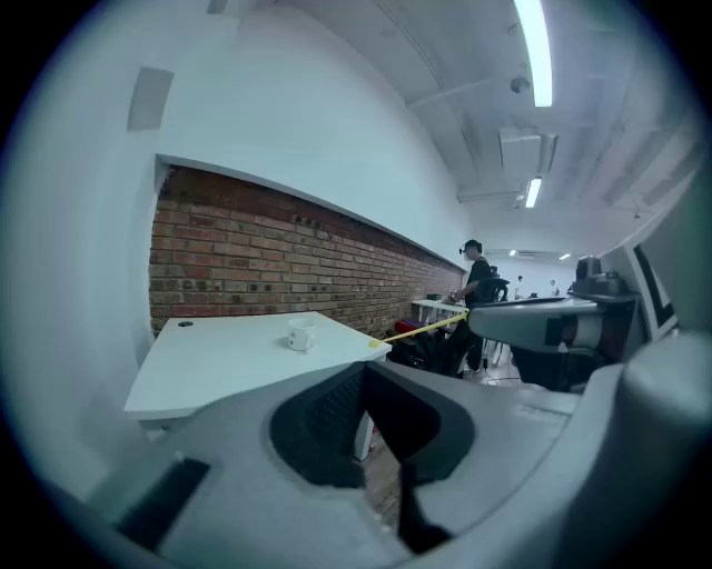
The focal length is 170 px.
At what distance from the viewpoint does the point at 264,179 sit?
642 mm

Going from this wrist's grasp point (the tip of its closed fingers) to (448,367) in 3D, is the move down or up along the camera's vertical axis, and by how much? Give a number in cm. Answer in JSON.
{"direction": "down", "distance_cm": 49.1}

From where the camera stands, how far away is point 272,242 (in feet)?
2.761

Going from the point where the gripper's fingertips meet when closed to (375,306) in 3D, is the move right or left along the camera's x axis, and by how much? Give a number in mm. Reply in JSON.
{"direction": "right", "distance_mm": 143}

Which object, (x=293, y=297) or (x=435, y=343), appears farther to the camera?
(x=435, y=343)

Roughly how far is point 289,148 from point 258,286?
73.6cm

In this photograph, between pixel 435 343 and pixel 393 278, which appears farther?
pixel 393 278

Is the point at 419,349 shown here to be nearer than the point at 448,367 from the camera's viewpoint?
No

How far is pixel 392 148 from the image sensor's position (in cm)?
125.7

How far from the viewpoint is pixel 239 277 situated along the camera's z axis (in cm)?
74.2

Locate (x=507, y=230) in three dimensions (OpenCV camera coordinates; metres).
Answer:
(3.734, -1.347, 3.298)

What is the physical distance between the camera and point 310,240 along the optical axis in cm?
101.0

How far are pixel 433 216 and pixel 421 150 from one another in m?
0.838

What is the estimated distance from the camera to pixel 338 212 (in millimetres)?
1130

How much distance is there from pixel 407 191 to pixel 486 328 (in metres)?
1.705

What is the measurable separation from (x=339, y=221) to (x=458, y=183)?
313.7cm

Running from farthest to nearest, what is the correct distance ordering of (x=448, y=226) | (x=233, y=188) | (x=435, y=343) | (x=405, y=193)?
(x=448, y=226) > (x=405, y=193) > (x=435, y=343) > (x=233, y=188)

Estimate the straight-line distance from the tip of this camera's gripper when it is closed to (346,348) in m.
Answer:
0.520

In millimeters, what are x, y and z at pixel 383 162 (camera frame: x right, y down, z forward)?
(197, -993, 1190)

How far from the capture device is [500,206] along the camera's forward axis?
3208 mm

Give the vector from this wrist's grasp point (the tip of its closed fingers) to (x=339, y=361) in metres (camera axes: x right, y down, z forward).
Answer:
(-0.068, 0.191, 0.387)

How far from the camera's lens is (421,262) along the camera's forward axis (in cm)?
211.4

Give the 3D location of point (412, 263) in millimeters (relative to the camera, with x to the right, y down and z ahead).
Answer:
(632, -240, 1938)

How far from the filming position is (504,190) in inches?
90.86

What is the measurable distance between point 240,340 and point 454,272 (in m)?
3.818

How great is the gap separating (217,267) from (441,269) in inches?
115.57

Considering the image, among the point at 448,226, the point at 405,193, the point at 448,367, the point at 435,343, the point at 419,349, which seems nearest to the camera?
the point at 448,367
